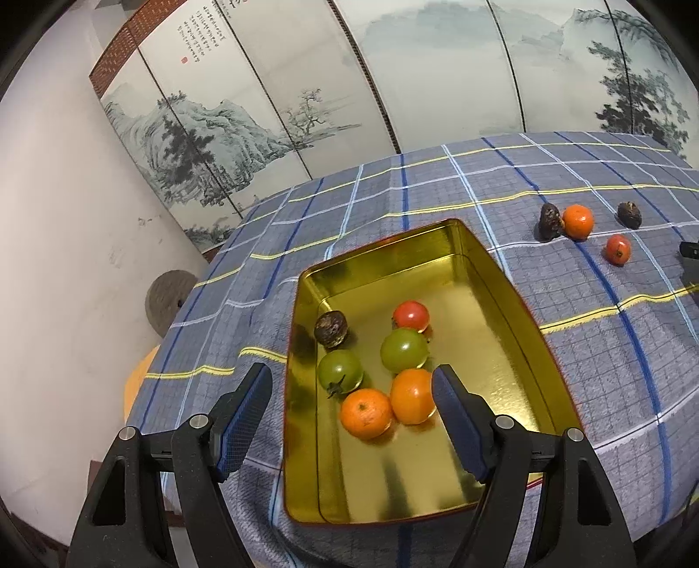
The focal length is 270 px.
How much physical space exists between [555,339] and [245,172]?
1419mm

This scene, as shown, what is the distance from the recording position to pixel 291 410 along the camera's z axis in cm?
17.6

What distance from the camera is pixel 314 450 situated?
0.596ft

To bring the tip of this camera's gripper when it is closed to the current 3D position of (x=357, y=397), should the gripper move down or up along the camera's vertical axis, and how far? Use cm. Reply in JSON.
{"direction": "down", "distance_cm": 3.7}

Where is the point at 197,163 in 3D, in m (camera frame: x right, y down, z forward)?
(-0.831, -0.718, 1.159)

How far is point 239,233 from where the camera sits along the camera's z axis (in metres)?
0.61

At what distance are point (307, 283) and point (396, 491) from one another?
0.699ft

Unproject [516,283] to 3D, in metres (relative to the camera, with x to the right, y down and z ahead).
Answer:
(0.158, -0.011, 0.221)

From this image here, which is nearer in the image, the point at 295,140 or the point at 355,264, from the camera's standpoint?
the point at 355,264

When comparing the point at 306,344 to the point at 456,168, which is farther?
the point at 456,168

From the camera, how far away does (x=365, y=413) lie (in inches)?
6.69

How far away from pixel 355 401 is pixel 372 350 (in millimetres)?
68

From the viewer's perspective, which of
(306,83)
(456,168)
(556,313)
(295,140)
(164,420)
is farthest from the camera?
(295,140)

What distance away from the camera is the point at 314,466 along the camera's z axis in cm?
17.1

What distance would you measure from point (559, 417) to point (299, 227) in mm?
477

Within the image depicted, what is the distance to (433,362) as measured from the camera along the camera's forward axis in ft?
0.68

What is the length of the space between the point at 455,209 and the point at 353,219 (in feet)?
0.54

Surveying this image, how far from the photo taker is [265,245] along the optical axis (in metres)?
0.47

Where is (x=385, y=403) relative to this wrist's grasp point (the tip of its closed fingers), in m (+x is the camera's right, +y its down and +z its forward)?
(0.025, 0.040, 0.044)

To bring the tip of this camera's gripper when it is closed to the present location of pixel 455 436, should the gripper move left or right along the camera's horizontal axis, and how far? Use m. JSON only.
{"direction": "right", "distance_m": 0.038}

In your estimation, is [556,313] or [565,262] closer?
[556,313]

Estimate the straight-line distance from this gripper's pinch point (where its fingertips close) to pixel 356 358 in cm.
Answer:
8.0

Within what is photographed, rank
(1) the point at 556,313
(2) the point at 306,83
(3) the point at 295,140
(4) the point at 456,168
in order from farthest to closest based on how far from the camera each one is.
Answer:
(3) the point at 295,140 > (2) the point at 306,83 > (4) the point at 456,168 > (1) the point at 556,313

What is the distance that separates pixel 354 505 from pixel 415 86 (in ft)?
3.32

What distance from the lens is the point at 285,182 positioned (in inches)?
48.30

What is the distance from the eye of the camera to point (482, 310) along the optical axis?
219 millimetres

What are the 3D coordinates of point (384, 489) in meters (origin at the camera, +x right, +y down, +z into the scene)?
(0.024, 0.135, 0.150)
